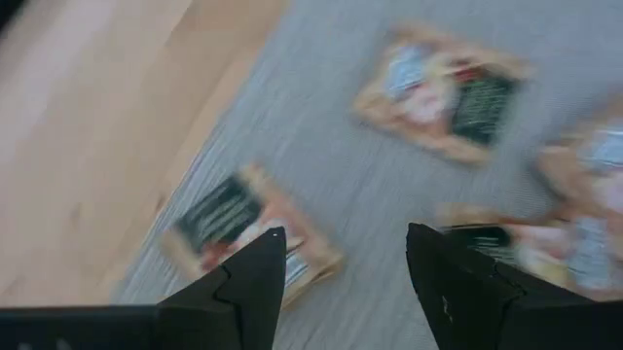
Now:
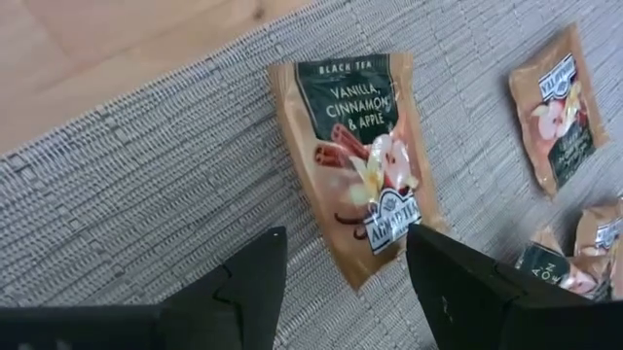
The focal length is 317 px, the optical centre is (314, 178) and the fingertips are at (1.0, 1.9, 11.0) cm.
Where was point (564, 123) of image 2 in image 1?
[441, 99]
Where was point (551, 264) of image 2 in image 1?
[491, 238]
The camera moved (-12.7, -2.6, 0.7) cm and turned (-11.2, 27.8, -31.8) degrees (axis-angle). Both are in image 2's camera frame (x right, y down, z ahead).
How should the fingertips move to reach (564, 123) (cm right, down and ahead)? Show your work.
Match in image 1: (441, 99)
Lens distortion: small
Corrected for the turn = (441, 99) rotated by (11.2, -27.8, 31.8) degrees = (328, 79)
Parallax in x = 328 - 564 = -236 px
Pixels from centre = 328 - 314 = 14 px
Depth = (focal length · move right - pixels from centre · move ahead) / parallax = (317 · (-12.7) - 14 · 0.7) / (-236) = (-4025.9 - 9.8) / (-236) = -4035.7 / (-236) = 17.1 cm
Right of the camera ≈ 13.7 cm
Down from the camera ≈ -3.0 cm
From the fingertips = (right, down, depth) - fingertips = (13.7, -3.0, 17.1) - (1.0, 1.9, 11.0) = (12.7, -4.9, 6.1) cm
Between the fingers? no
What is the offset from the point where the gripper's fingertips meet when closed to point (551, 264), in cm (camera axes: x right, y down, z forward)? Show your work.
Match in image 1: (491, 238)
Lens distortion: small
Corrected for the turn = (491, 238) rotated by (11.2, -27.8, 31.8) degrees = (293, 208)
Parallax in x = 293 - 551 = -258 px
Pixels from centre = 293 - 314 = -21 px
Depth = (focal length · move right - pixels from centre · move ahead) / parallax = (317 · (-12.7) - (-21) · 0.7) / (-258) = (-4025.9 - (-14.7)) / (-258) = -4011.2 / (-258) = 15.5 cm
Right of the camera ≈ 11.8 cm
Down from the camera ≈ 4.3 cm
From the fingertips = (right, down, depth) - fingertips = (11.8, 4.3, 15.5) - (1.0, 1.9, 11.0) = (10.8, 2.4, 4.5) cm
Between the fingers? no
